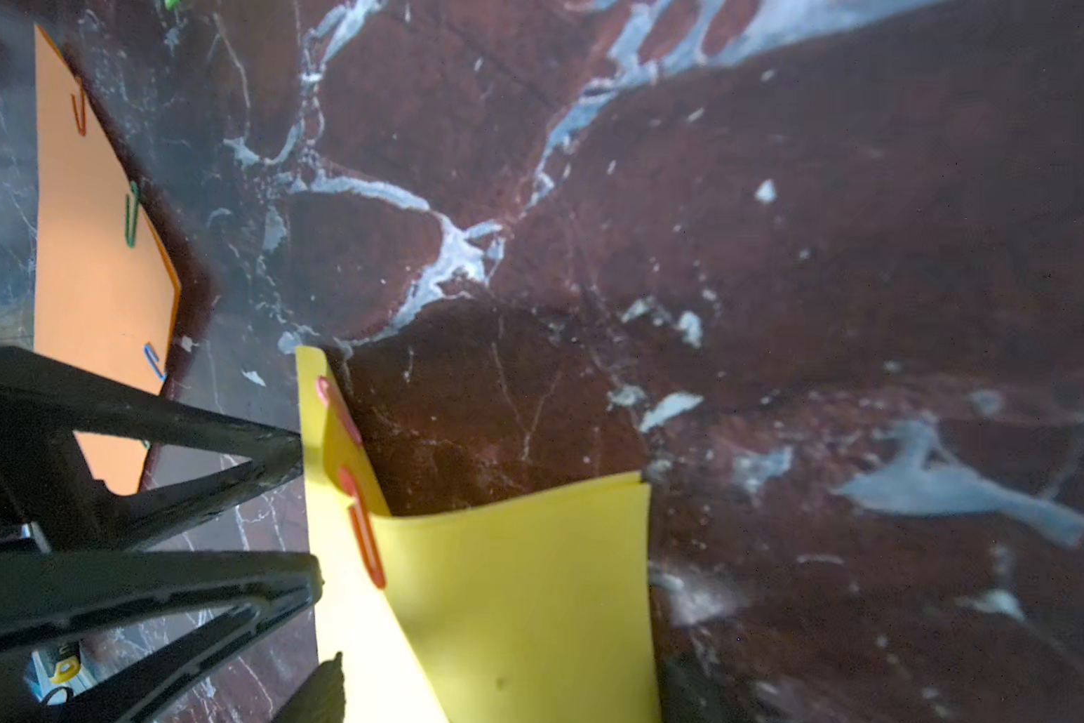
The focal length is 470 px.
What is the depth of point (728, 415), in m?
0.082
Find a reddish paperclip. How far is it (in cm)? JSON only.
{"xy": [360, 519], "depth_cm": 12.7}
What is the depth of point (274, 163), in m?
0.138
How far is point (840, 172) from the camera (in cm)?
6.7
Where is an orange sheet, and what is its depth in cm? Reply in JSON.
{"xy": [107, 288], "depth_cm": 22.2}
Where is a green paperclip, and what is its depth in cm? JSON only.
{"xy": [130, 200], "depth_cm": 18.6}
